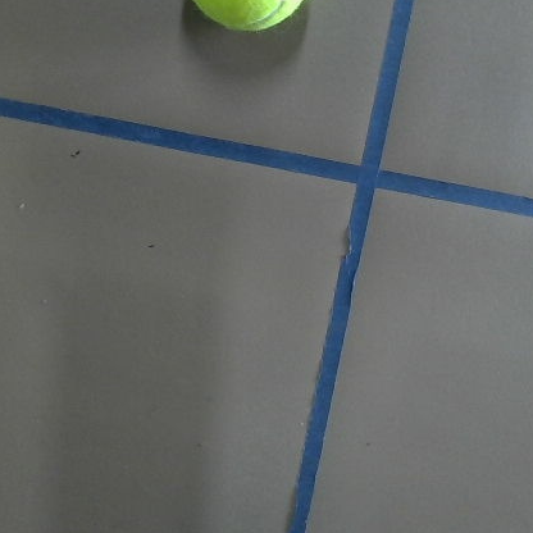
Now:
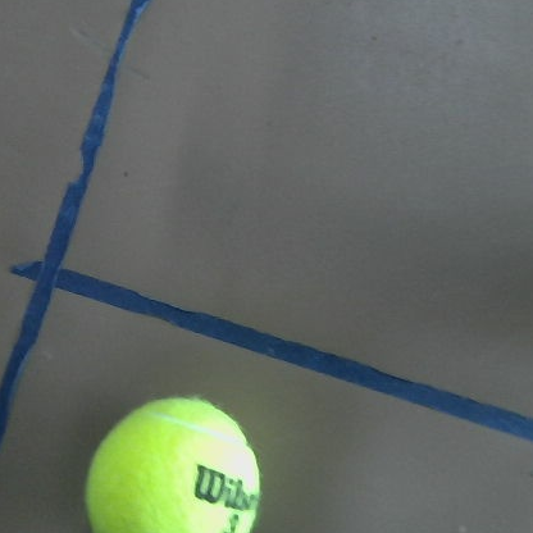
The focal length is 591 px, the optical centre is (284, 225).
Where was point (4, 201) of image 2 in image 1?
out of view
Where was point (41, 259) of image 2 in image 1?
out of view
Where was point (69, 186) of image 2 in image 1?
out of view
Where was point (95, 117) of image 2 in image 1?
out of view
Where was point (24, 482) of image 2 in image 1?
out of view
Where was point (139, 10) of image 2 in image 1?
out of view
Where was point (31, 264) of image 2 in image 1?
out of view
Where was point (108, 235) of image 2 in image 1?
out of view
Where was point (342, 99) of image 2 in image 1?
out of view
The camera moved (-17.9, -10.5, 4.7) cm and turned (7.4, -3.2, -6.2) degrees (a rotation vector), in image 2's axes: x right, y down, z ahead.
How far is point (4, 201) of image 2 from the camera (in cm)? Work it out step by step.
In image 1: out of view, so can't triangulate
Depth by eye ≈ 31.2 cm
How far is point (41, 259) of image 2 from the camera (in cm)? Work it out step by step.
In image 1: out of view, so can't triangulate
Depth by eye ≈ 30.9 cm
